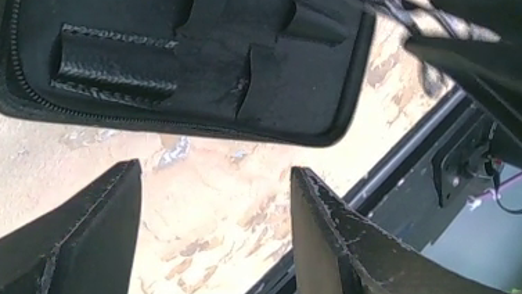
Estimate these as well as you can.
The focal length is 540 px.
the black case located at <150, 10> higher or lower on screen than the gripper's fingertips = Higher.
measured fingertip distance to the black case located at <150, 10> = 102 millimetres.
